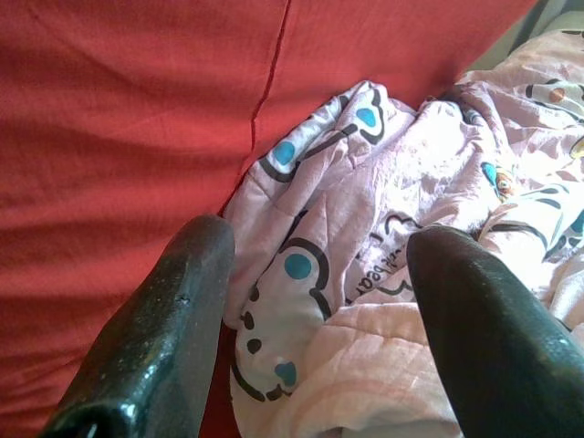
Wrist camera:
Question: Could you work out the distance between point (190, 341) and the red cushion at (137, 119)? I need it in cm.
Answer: Around 14.8 cm.

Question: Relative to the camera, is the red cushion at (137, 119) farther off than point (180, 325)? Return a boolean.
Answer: true

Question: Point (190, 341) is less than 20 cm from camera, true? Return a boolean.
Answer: true

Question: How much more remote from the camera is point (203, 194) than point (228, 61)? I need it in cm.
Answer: About 9.1 cm.

